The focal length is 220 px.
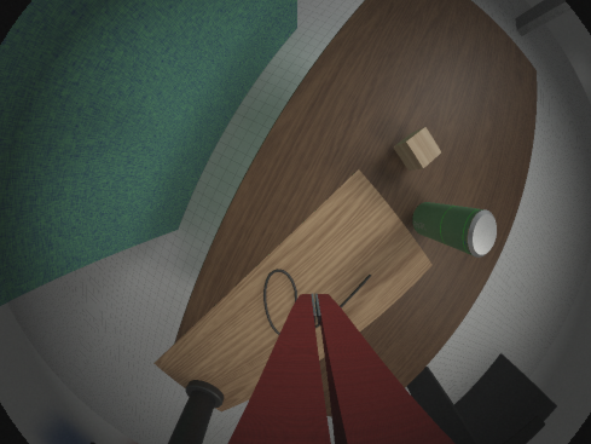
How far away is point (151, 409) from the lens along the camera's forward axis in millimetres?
1208

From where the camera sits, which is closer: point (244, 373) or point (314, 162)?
point (314, 162)

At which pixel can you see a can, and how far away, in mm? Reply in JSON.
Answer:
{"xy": [457, 226], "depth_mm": 192}

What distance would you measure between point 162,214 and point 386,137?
0.799 metres

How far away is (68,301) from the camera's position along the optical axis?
1047 millimetres

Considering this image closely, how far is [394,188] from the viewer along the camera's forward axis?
29.6 centimetres

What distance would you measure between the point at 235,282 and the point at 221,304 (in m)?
0.049

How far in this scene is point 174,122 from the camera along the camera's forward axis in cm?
52.5

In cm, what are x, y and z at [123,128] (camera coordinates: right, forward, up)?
(-39.0, 35.0, 21.2)

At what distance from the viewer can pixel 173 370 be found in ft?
1.156

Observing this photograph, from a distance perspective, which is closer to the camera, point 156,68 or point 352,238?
point 352,238

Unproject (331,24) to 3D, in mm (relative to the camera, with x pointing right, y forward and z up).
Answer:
(184, 786, 1028)

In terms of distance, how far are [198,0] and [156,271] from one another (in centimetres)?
117.0

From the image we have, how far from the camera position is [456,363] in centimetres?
108.6

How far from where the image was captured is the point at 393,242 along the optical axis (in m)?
0.306

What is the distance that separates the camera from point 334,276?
314 millimetres

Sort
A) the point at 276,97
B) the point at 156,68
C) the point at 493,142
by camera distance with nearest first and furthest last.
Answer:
1. the point at 493,142
2. the point at 156,68
3. the point at 276,97

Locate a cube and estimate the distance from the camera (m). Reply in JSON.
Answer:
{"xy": [417, 149], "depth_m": 0.246}

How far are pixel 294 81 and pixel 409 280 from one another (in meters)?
0.925
